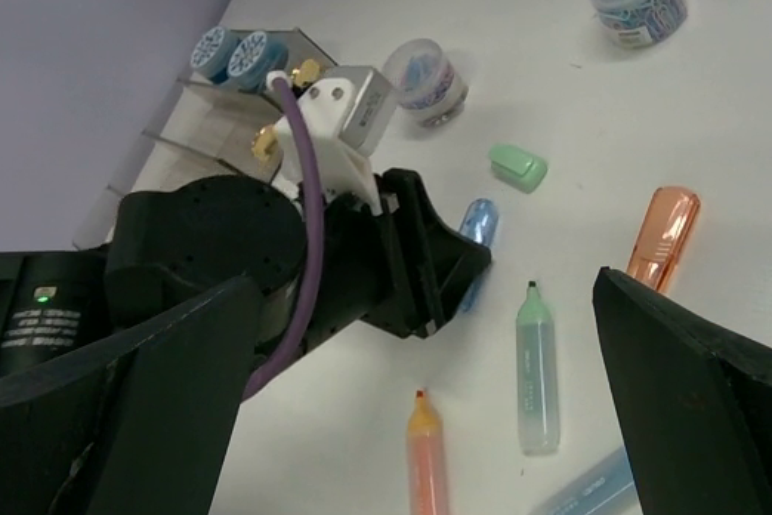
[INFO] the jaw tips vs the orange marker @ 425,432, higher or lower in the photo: higher
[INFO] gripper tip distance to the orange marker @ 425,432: 25.6 cm
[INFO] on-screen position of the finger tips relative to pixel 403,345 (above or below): above
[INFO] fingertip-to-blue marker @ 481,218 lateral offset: 3.1 cm right
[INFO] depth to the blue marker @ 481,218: 41.9 cm
